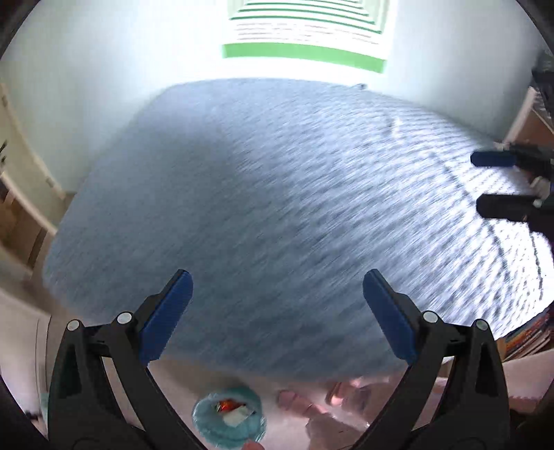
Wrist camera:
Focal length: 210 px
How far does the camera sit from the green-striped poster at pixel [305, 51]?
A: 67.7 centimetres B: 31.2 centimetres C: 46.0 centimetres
C
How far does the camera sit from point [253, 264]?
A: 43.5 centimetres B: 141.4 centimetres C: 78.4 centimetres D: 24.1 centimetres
D
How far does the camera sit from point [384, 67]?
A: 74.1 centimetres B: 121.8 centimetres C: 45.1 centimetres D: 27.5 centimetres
C
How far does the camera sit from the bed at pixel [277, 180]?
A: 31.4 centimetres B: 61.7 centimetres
A
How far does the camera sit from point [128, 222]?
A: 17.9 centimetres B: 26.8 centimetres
B
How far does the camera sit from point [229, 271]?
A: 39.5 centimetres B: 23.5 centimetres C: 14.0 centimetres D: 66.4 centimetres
B
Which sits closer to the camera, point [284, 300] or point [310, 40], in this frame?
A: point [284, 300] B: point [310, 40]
A
